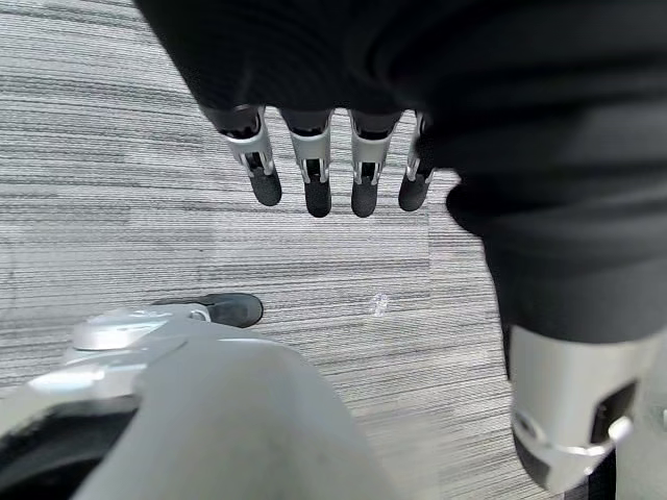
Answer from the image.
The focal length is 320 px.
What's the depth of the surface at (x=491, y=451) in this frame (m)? Approximately 0.699 metres.
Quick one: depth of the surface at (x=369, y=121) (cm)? About 12.9 centimetres from the camera.
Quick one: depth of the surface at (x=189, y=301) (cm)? Estimated at 50.4 centimetres.
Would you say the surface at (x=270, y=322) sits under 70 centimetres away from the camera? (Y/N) Y
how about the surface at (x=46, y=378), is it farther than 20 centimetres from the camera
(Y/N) N
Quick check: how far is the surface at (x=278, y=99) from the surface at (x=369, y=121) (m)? roughly 0.060 metres
